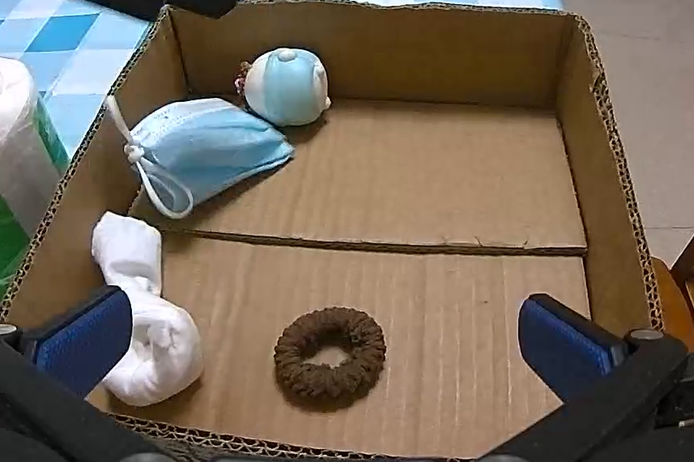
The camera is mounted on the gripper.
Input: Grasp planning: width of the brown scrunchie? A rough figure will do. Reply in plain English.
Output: The brown scrunchie is approximately 2 in in width.
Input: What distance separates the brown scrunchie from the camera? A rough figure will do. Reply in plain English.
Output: From the lens, the brown scrunchie is about 10 in away.
